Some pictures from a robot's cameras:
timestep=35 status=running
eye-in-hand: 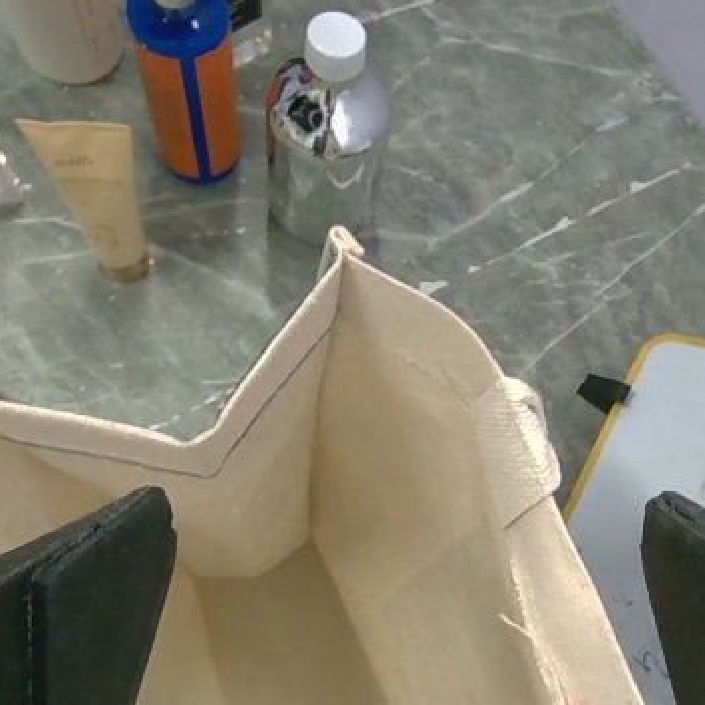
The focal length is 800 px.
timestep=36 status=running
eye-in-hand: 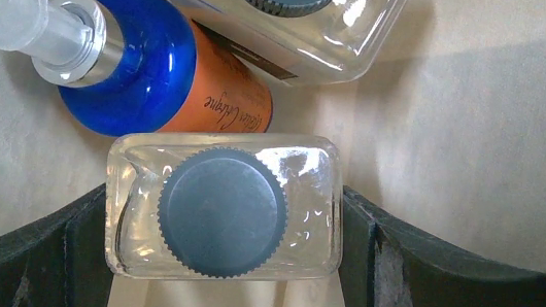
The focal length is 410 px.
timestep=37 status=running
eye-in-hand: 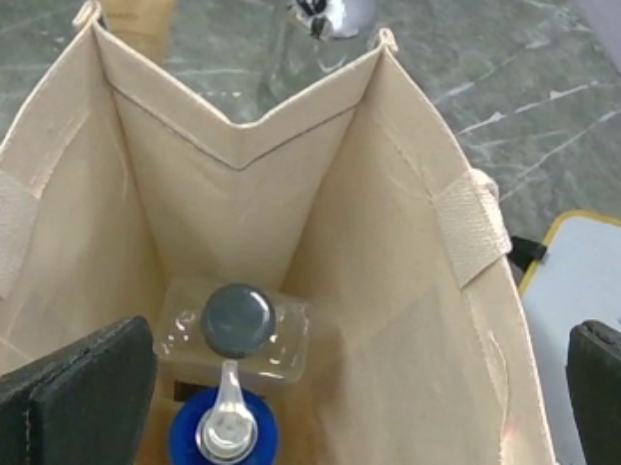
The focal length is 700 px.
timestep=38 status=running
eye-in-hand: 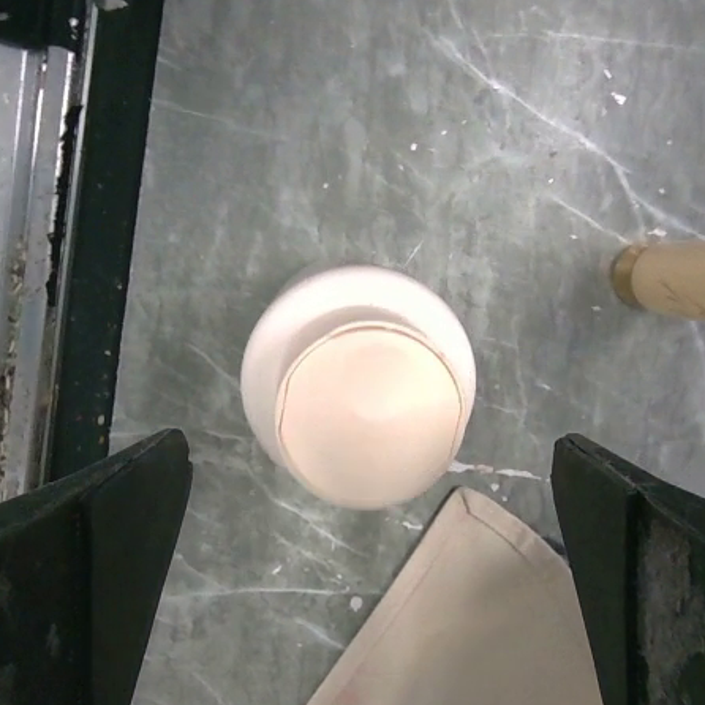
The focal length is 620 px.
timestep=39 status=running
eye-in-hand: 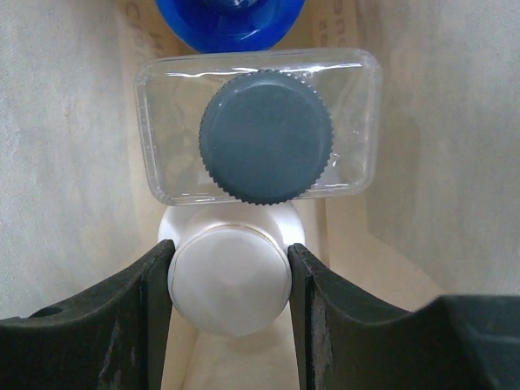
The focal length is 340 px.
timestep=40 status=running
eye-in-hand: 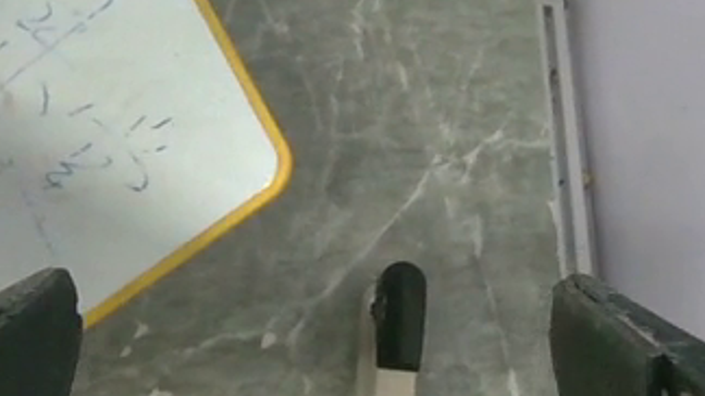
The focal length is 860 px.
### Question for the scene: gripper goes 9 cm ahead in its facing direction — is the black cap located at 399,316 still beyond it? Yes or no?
Yes.

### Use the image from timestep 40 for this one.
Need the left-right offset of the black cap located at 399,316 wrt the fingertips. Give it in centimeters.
Right: 3.2 cm.

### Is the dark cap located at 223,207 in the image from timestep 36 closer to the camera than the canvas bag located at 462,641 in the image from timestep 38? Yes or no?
Yes.

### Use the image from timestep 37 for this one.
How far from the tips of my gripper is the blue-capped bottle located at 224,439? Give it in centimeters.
Approximately 19.6 cm.

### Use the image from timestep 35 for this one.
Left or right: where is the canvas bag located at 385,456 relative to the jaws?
Left.

